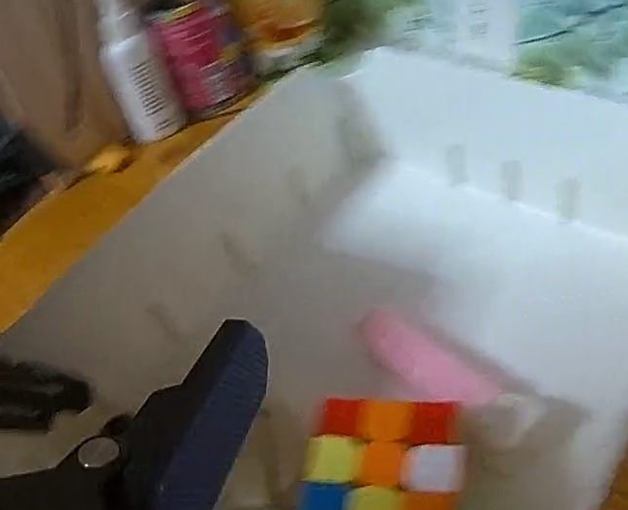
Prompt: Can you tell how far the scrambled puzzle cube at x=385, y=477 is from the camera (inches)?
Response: 8.0

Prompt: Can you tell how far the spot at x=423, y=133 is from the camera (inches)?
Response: 13.9

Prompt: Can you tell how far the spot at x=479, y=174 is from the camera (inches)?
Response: 13.6

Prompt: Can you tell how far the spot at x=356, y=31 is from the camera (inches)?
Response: 20.7

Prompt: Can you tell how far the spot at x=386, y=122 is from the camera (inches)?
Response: 14.6

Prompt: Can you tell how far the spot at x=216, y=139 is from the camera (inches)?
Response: 12.3

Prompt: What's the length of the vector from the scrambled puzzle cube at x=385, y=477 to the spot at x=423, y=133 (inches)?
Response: 8.7

